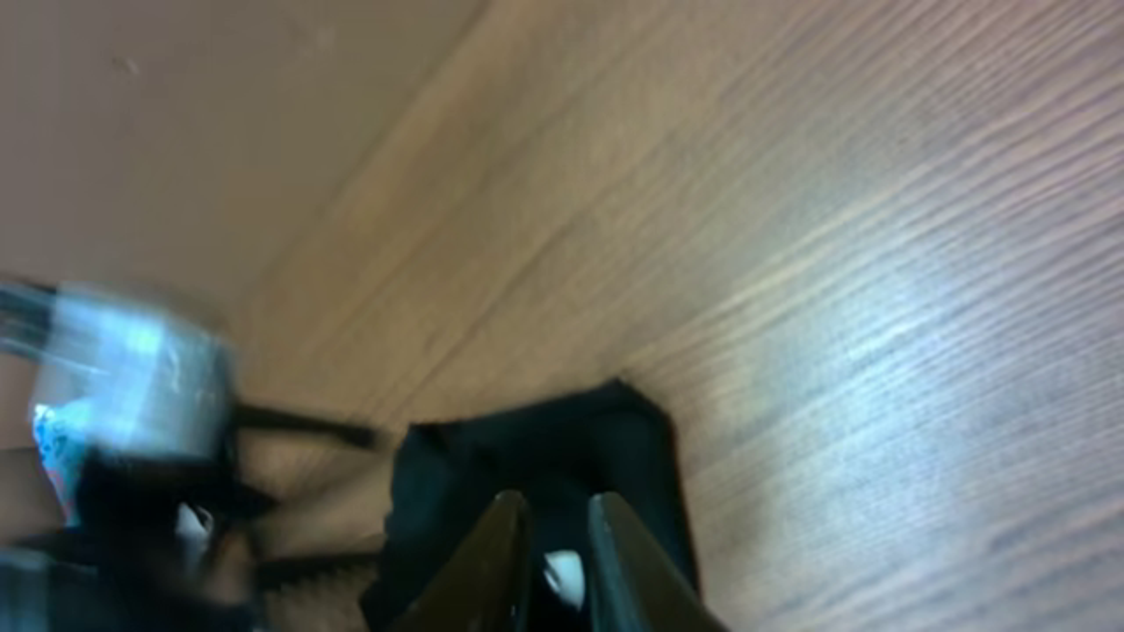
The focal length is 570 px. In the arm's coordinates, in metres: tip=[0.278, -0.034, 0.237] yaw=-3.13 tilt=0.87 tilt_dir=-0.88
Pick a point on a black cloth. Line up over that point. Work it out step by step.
Black cloth: at (568, 448)
Spot straight below the gripper: (847, 464)
Offset right in the image ≈ -0.171 m
Offset up in the image ≈ 0.005 m
Image right, in the arm's axes = (cos(yaw), sin(yaw)) = (cos(-3.13), sin(-3.13)) = (-1.000, -0.012)
Image up, in the arm's axes = (-sin(yaw), cos(yaw)) = (0.012, -1.000)
Move = offset right · image right + offset up · image up = -0.171 · (-1.000, -0.012) + 0.005 · (0.012, -1.000) = (0.171, -0.003) m
Goal = tip + move = (0.278, -0.034) + (0.171, -0.003) = (0.449, -0.037) m
Distance to move = √(0.171² + (-0.003)²) = 0.171 m
Lined up already (within 0.02 m)? 0.171 ≥ 0.02, so no
